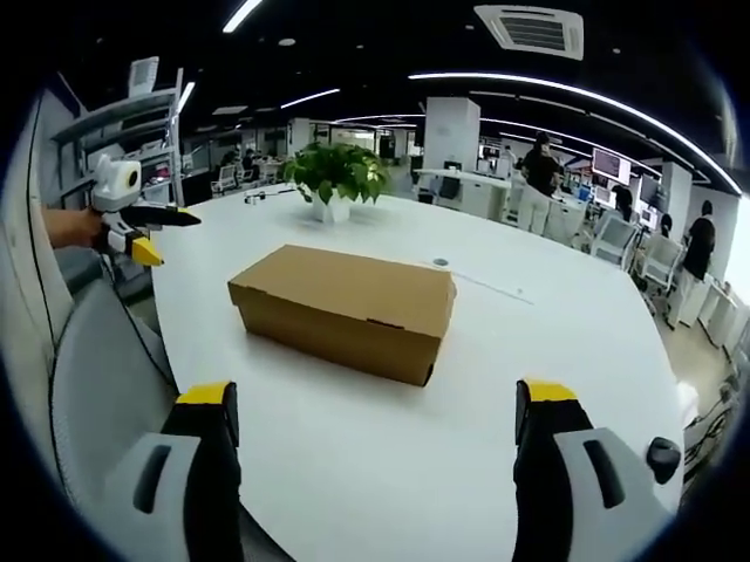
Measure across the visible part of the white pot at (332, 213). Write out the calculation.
Physical size ≈ 13.6 cm
Edge pixels: (313, 208), (350, 205)
Size in pixels = √((350 − 313)² + (208 − 205)²) = 37 px
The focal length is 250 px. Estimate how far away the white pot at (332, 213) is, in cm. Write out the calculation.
Distance from the camera = focal length × physical size / size in pixels = 250 × 13.6 / 37 = 91.9 cm
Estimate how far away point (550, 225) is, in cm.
227.8
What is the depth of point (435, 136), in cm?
497.5
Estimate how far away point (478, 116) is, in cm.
474.2
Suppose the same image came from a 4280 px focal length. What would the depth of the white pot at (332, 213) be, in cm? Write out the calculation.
Distance from the camera = focal length × physical size / size in pixels = 4280 × 13.6 / 37 = 1573.2 cm
